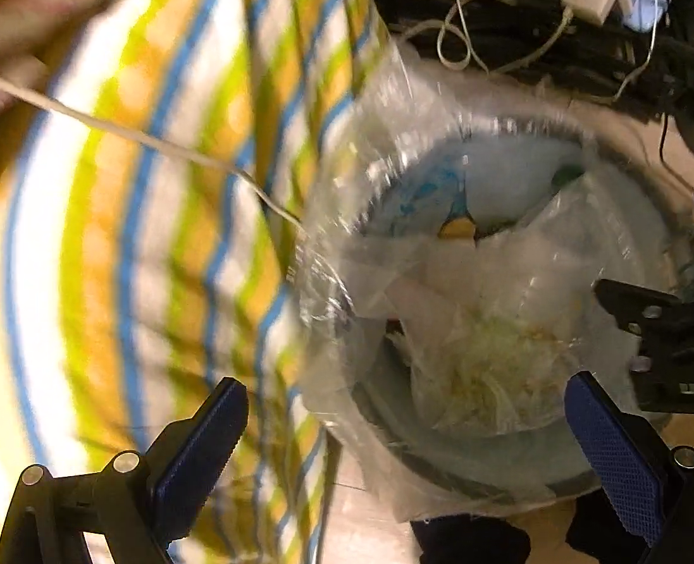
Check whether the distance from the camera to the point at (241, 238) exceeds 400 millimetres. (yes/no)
no
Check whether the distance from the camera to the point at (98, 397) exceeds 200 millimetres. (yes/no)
no
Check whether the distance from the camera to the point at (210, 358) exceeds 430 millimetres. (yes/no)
no
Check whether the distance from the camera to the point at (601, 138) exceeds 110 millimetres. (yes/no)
yes
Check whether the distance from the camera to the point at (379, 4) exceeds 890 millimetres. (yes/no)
no
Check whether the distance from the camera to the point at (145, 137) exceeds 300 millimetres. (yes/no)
no
